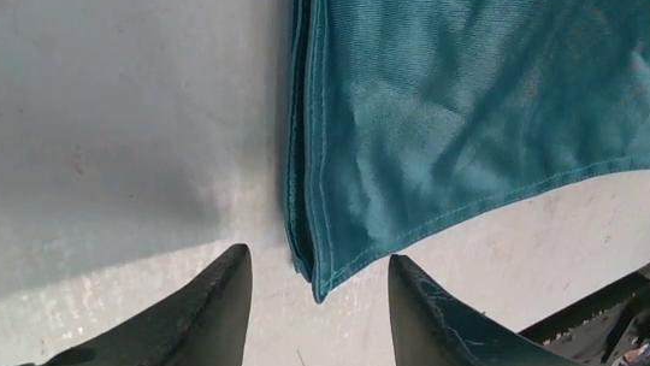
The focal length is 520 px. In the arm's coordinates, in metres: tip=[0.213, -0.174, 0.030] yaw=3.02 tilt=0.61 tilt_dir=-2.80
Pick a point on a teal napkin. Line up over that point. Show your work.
Teal napkin: pixel (518, 39)
Where the gripper would land: (286, 229)
Error right in the image ≈ 0.096 m
Error up in the image ≈ 0.043 m
Image right, in the arm's axes = (cos(yaw), sin(yaw)) = (cos(3.02), sin(3.02)) = (-0.993, 0.121)
Image up, in the arm's axes = (-sin(yaw), cos(yaw)) = (-0.121, -0.993)
Move = error right × image right + error up × image up = 0.096 × (-0.993, 0.121) + 0.043 × (-0.121, -0.993) = (-0.101, -0.031) m
Goal = tip + move = (0.213, -0.174) + (-0.101, -0.031) = (0.112, -0.205) m
Length of the move = √((-0.101)² + (-0.031)²) = 0.106 m
Lined up before moving (within 0.02 m)? 0.106 ≥ 0.02, so no
